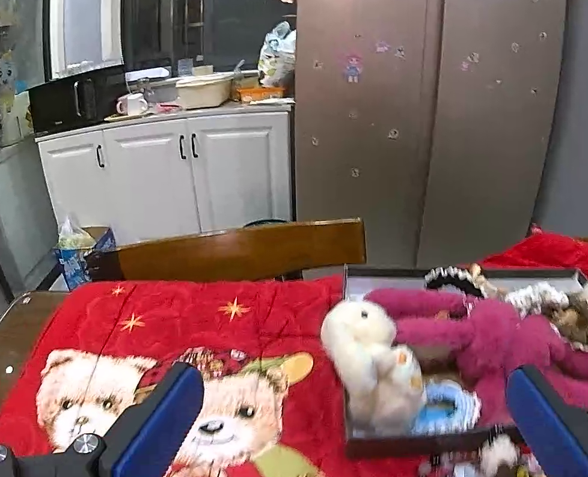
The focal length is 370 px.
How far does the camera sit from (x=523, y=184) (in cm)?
114.6

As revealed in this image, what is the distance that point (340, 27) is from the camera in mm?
957

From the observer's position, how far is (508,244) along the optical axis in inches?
50.05

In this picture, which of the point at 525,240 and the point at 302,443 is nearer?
the point at 302,443

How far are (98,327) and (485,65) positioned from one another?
1202 millimetres

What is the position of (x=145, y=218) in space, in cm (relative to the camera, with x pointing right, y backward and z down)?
(-75.2, -175.8, -10.2)

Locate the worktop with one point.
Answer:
(1, 381)

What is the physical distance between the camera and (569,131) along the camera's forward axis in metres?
0.996

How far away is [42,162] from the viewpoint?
1590 mm

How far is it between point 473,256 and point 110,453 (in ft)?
4.727

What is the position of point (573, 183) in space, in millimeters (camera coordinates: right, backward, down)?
(958, -1005, -208)

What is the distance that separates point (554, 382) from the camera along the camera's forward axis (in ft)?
0.777

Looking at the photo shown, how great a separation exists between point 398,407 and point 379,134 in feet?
3.325

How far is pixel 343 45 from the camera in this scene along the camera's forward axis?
98.4 centimetres

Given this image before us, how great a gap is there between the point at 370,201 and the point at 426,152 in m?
0.252

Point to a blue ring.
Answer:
[449,405]

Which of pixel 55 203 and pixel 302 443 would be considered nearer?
pixel 302 443

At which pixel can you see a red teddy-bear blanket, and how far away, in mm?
[241, 321], 393 mm

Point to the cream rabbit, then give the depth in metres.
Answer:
(368, 351), 0.235 metres

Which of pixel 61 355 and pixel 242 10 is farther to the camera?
pixel 242 10

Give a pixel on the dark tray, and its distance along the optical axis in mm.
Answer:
[422, 444], 226 mm

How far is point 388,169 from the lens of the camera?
1170mm

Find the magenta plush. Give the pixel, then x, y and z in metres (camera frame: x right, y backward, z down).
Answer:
[494,339], at (0.164, -0.264, 0.084)
